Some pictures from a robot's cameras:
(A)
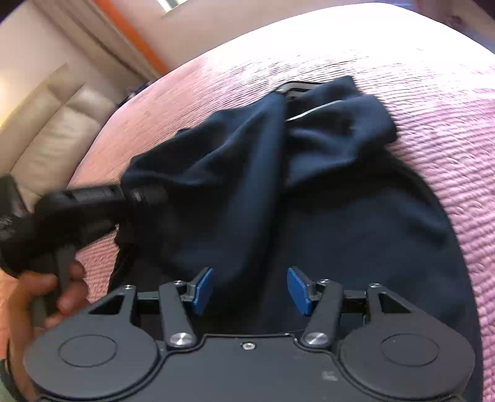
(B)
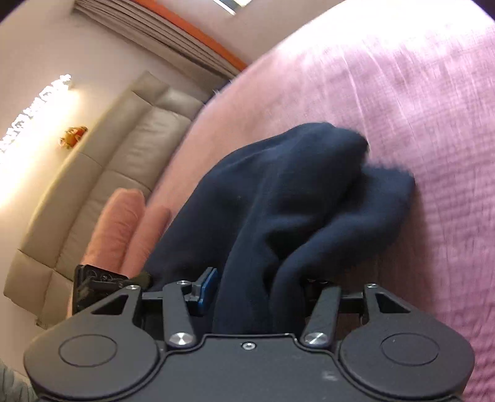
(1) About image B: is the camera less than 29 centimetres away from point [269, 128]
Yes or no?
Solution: No.
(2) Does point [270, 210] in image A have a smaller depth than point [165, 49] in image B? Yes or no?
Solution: Yes.
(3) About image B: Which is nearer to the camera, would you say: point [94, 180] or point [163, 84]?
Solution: Point [94, 180].
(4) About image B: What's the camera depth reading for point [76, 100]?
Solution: 117.8 centimetres.
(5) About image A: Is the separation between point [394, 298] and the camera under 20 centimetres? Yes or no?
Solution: Yes.
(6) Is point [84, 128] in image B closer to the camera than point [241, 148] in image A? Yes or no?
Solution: No.
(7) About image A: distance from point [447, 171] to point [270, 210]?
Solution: 22.2 centimetres.
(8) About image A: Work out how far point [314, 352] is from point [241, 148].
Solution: 25.5 centimetres.
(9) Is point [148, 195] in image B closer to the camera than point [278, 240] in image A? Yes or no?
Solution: No.
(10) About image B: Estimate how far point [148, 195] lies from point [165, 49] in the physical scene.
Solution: 142.0 centimetres.
